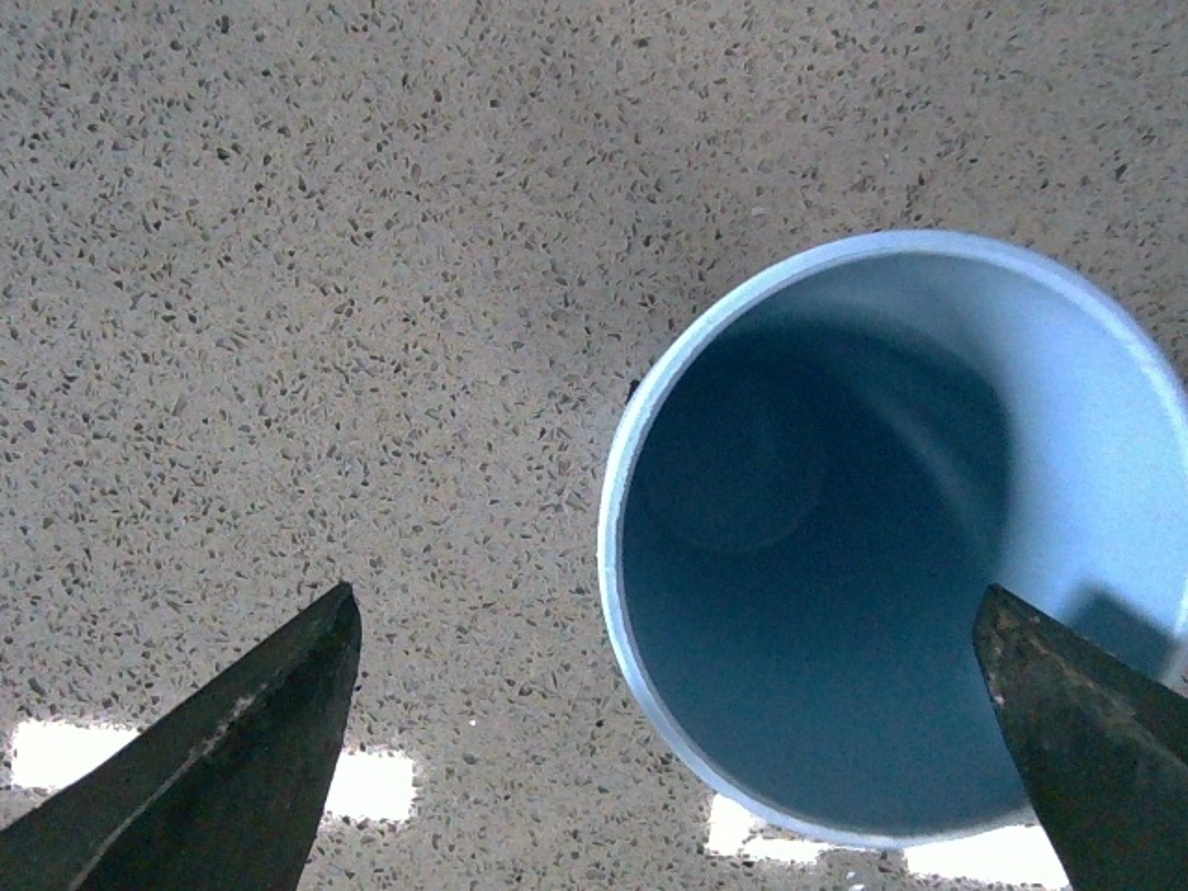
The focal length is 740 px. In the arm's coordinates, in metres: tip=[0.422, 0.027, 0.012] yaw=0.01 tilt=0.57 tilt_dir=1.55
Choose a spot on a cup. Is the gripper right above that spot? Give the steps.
Cup: at (904, 422)
Where the gripper would land: (657, 612)
Error right in the picture ~ 0.058 m
Error up in the picture ~ 0.032 m
Picture right, in the arm's axes = (cos(yaw), sin(yaw)) = (cos(0.01), sin(0.01)) = (1.000, 0.010)
Picture up, in the arm's axes = (-sin(yaw), cos(yaw)) = (-0.010, 1.000)
Move = error right * picture right + error up * picture up = 0.058 * (1.000, 0.010) + 0.032 * (-0.010, 1.000) = (0.058, 0.033) m
Goal = tip + move = (0.422, 0.027) + (0.058, 0.033) = (0.480, 0.060) m
Length of the move = sqrt(0.058**2 + 0.033**2) = 0.067 m
Lined up (within 0.02 m)? 0.067 >= 0.02, so no
